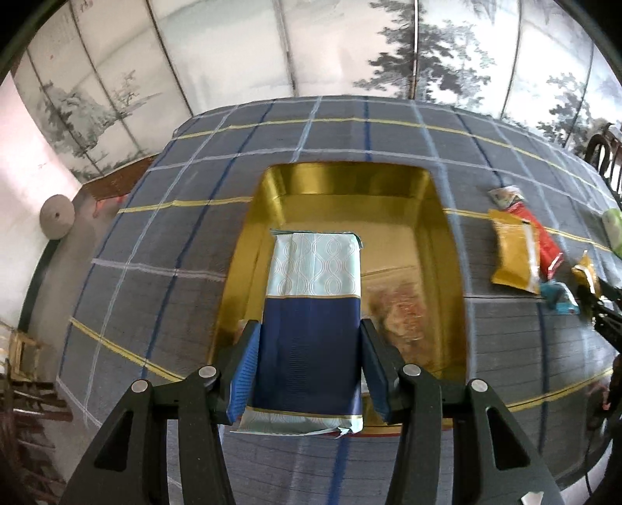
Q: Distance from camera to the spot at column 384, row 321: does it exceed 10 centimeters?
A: yes
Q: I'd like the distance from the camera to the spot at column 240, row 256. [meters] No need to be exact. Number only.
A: 0.20
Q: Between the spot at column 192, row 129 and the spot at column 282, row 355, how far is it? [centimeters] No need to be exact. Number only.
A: 57
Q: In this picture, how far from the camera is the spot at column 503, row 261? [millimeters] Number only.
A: 187
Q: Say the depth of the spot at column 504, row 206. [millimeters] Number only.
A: 238
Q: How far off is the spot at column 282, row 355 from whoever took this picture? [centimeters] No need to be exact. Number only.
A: 11
